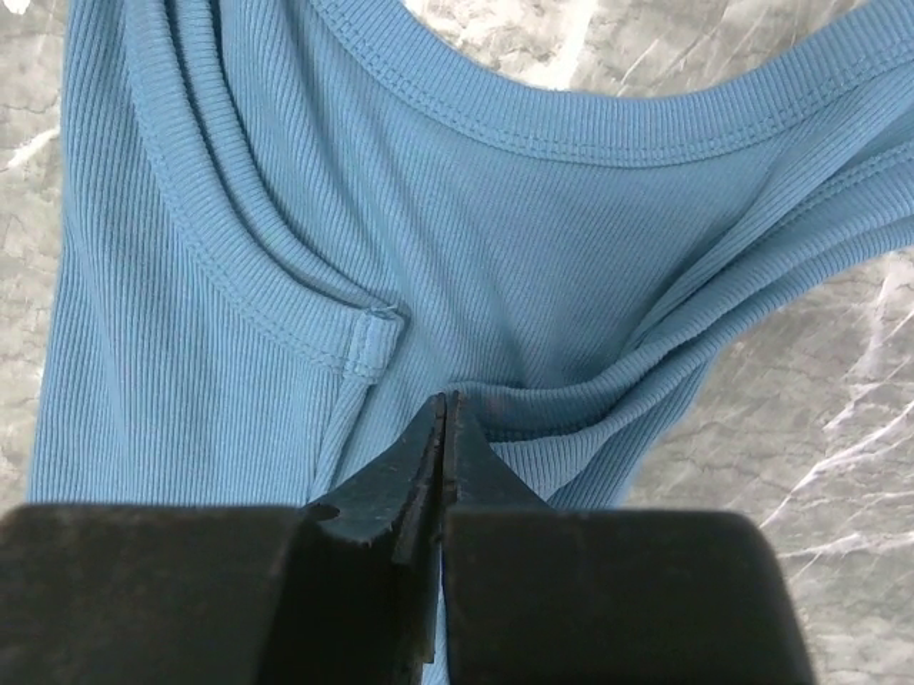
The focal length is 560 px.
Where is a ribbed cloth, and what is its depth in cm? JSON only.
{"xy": [332, 224], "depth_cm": 15.7}
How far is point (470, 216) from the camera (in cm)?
16.1
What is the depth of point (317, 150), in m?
0.151
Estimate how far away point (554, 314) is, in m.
0.166
